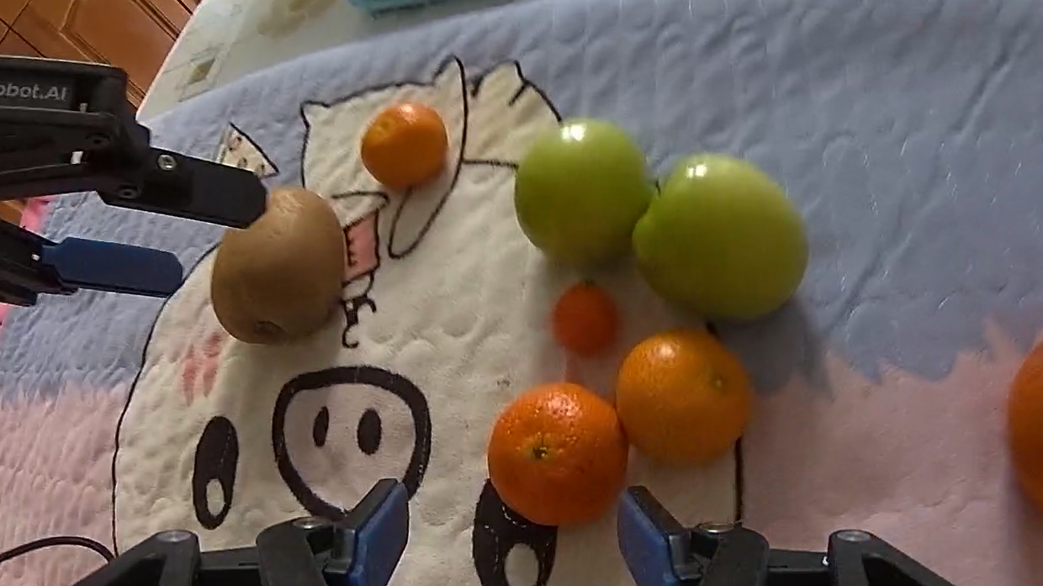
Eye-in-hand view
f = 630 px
- the tiny tangerine at pixel (x=583, y=317) breadth: 0.9 inches
- 3D dist the tiny tangerine at pixel (x=583, y=317) to the blanket at pixel (x=933, y=87): 6.7 inches
- depth of the kiwi at pixel (x=278, y=275): 8.7 inches
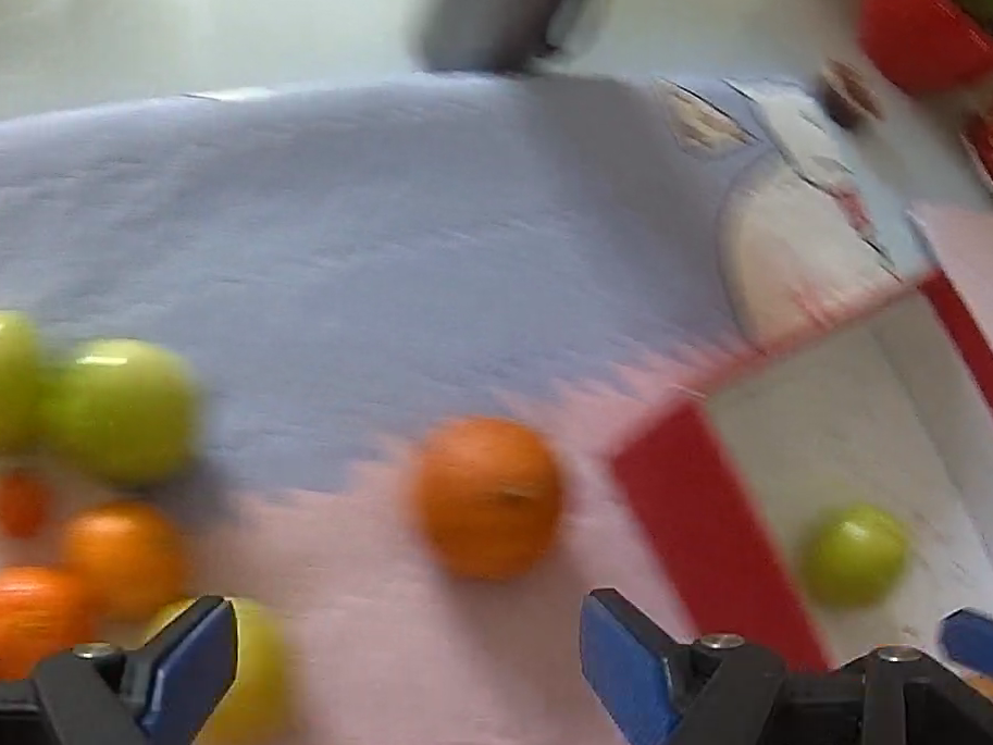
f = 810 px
- the loose orange at pixel (x=491, y=498) breadth: 2.1 inches
- 3D dist the loose orange at pixel (x=491, y=498) to the quilted cloth at pixel (x=298, y=219): 5.9 inches
- depth of the quilted cloth at pixel (x=298, y=219): 13.2 inches
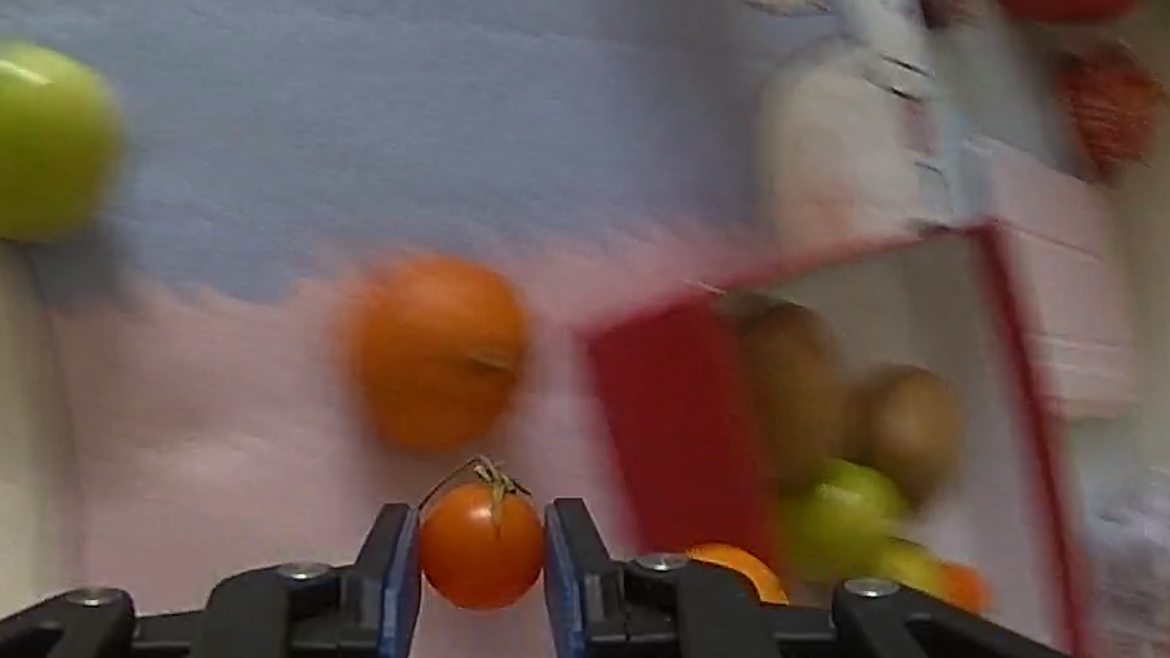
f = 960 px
- the larger orange at pixel (x=438, y=350) breadth: 2.1 inches
- 3D dist the larger orange at pixel (x=438, y=350) to the red-rimmed box at pixel (x=655, y=412): 3.3 inches
- depth of the red-rimmed box at pixel (x=655, y=412): 11.9 inches
